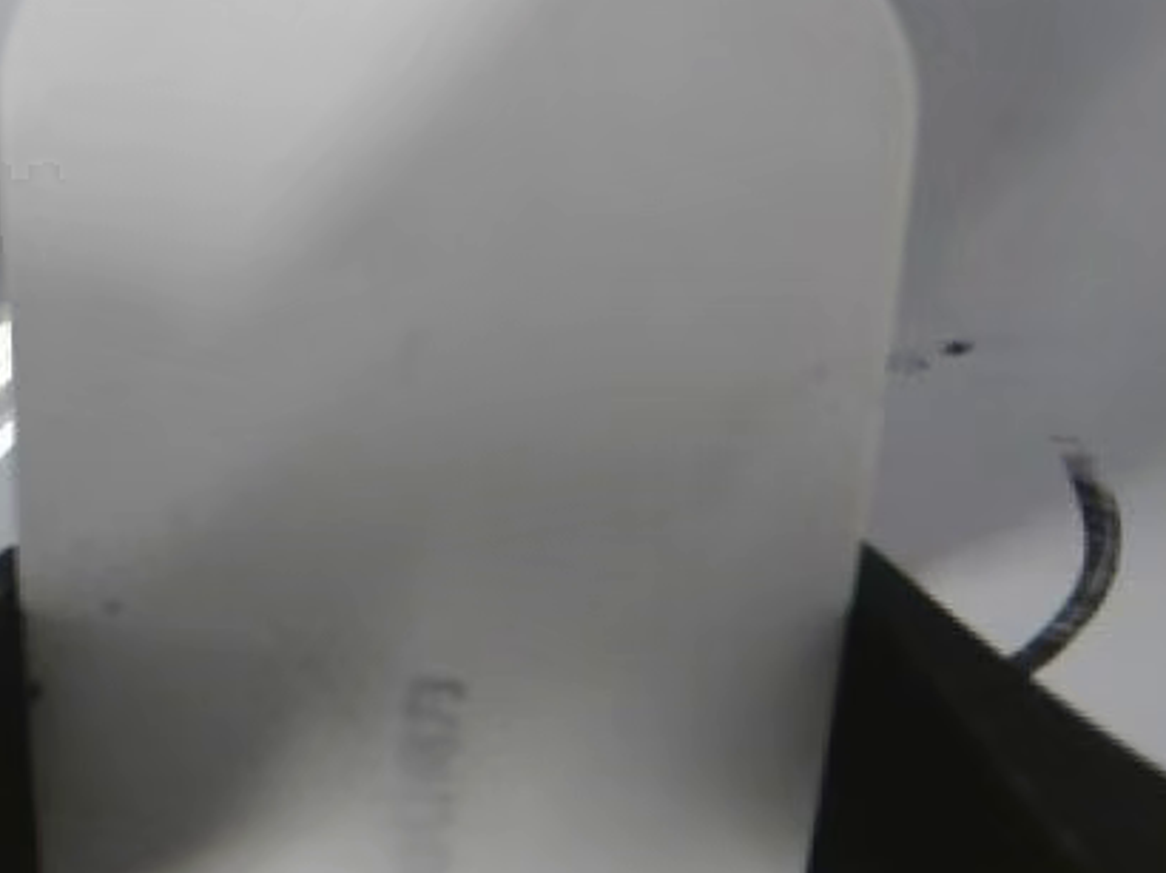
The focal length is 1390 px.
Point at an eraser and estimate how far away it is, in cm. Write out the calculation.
Position in the image: (445, 336)
Opposite edges: (21, 472), (871, 472)
Size in the image = 871 − 21 = 850 px
True size ≈ 6.2 cm
Distance = focal length × true size / size in the image = 1390 × 6.2 / 850 = 10.1 cm
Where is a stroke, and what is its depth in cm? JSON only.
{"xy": [1090, 547], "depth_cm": 14.4}
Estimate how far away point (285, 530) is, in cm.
10.3
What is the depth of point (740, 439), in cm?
10.1
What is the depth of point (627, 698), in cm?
10.6
